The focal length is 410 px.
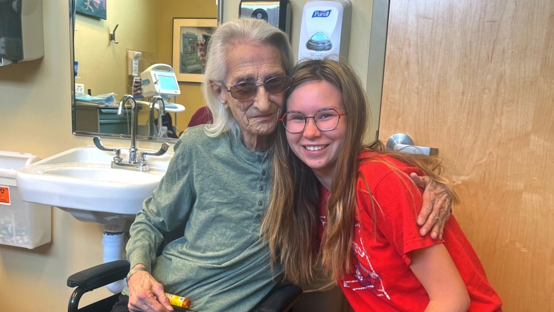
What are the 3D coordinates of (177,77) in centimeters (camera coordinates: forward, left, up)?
(184, 45, 36)

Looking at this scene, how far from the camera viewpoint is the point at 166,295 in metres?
1.17

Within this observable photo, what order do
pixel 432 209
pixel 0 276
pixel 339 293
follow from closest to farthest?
pixel 432 209 < pixel 339 293 < pixel 0 276

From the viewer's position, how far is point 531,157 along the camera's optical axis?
120 centimetres

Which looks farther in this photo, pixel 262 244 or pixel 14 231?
pixel 14 231

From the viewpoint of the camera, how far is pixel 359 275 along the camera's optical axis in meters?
1.06

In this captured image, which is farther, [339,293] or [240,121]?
[339,293]

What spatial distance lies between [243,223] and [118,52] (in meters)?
1.14

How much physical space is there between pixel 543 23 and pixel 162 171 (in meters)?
1.48

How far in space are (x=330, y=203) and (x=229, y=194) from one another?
359mm

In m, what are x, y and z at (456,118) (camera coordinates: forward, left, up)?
(1.25, -0.55, 0.12)

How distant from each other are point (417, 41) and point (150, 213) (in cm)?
100

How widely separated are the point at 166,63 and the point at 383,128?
1.04m

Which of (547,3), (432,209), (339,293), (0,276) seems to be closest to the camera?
(432,209)

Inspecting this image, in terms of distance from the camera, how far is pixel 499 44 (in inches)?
46.4

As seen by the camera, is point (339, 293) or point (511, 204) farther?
point (339, 293)

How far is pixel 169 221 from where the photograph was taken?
4.31 ft

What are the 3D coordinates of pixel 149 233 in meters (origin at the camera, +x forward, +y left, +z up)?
(1.30, 0.41, -0.25)

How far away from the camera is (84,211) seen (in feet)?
4.99

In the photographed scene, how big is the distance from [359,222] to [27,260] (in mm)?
1961

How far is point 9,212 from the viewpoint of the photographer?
191 centimetres

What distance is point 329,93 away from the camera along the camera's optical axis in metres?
1.00

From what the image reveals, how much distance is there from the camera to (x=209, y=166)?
1.26 m
